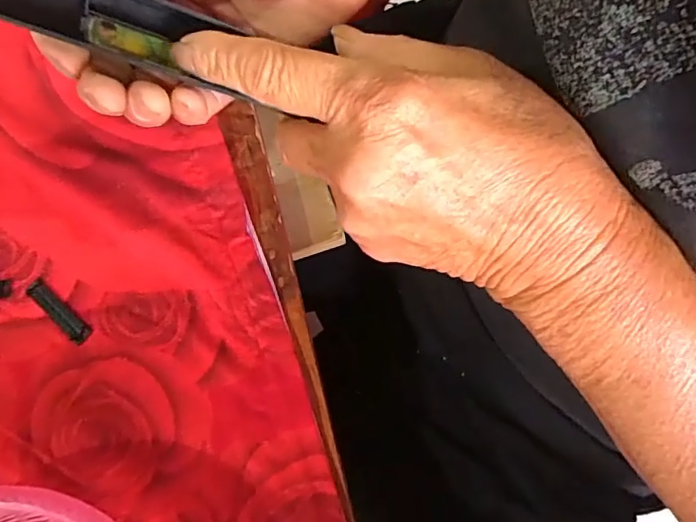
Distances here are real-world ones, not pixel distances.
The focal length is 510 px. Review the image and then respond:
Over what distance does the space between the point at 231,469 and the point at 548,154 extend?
8.26 inches

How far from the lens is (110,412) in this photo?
0.882ft

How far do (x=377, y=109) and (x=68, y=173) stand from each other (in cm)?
22.0

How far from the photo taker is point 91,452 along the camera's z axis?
26.3cm

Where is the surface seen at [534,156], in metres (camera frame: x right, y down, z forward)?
(0.059, -0.033, 0.160)

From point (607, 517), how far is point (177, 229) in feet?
0.981

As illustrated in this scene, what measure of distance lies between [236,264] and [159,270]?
0.044 metres

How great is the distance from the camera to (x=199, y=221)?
29.2 centimetres

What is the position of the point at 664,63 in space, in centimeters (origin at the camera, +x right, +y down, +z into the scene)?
(9.8, -6.1, 15.8)

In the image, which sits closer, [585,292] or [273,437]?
[585,292]

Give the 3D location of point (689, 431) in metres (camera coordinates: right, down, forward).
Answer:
(0.110, 0.055, 0.164)

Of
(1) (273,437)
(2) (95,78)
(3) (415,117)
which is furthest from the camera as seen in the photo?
(1) (273,437)

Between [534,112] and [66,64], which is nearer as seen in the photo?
[534,112]

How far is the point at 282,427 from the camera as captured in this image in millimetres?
261

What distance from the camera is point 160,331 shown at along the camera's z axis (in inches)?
10.95

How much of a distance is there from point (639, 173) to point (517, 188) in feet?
0.142

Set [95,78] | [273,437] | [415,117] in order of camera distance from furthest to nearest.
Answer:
[273,437] → [95,78] → [415,117]

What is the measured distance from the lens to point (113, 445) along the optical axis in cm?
26.3

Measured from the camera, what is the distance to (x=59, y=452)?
26.3 cm

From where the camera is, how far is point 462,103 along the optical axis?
16.1 cm

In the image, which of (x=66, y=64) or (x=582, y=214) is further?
(x=66, y=64)

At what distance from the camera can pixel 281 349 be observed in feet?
0.890

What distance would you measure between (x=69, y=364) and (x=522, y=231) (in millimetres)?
243
